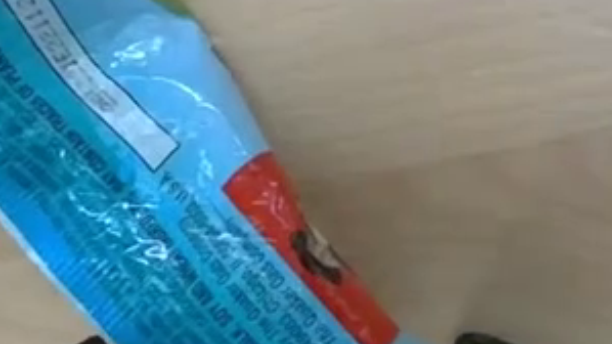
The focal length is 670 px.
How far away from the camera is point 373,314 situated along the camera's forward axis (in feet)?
0.311

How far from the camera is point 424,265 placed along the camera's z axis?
11.6 cm

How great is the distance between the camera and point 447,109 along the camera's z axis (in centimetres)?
11.2

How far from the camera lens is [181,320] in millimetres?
89

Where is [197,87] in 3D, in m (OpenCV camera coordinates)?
(-0.015, -0.012, 0.092)

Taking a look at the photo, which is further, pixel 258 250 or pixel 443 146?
pixel 443 146

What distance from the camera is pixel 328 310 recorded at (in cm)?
9.1

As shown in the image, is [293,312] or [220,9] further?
[220,9]

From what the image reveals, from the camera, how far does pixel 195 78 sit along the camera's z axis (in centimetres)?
9.2

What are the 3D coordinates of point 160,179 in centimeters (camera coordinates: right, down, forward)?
(-2.0, 0.1, 8.8)

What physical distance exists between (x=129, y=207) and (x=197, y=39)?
2.6 centimetres

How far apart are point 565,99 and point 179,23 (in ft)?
0.201

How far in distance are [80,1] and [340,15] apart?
0.136 feet

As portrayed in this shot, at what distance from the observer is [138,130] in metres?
0.089

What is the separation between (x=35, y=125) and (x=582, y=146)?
8.4 cm

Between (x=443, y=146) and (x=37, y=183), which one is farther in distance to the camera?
(x=443, y=146)

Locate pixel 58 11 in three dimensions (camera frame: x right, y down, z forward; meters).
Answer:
(-0.034, -0.022, 0.088)

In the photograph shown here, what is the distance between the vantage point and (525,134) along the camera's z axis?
0.370 feet

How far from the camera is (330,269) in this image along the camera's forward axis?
9.3 cm
